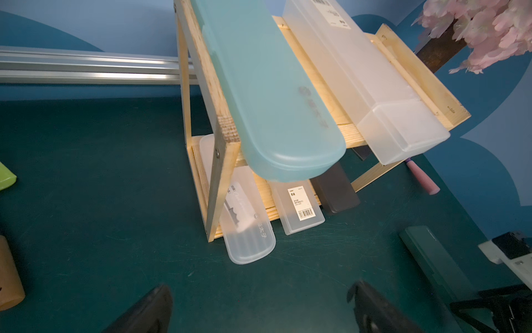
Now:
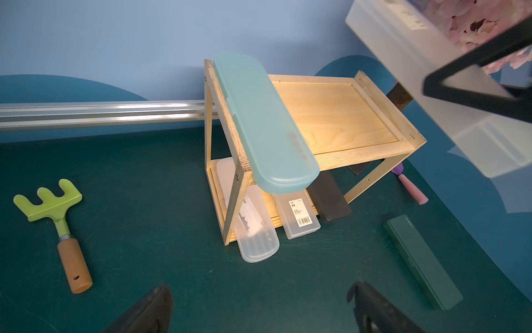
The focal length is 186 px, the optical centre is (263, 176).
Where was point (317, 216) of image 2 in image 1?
[321, 207]
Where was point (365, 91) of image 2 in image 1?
[389, 52]
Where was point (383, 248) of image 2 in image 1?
[391, 243]
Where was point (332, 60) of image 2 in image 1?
hidden
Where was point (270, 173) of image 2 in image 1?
[269, 146]
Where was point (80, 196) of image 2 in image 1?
[13, 177]
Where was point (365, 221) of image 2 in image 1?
[372, 212]
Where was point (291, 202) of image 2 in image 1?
[290, 190]
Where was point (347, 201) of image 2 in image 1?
[355, 189]
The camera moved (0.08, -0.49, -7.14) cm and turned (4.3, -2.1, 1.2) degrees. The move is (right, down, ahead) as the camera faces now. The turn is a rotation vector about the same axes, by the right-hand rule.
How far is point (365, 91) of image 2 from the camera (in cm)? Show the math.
Match in image 1: (389, 52)
Lens distortion: small, but non-square pixels can throw off triangulation
Estimated depth: about 35.3 cm
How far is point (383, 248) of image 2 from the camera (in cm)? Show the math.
Match in image 1: (391, 243)
Lens distortion: small, but non-square pixels can throw off triangulation
Estimated depth: about 44.1 cm
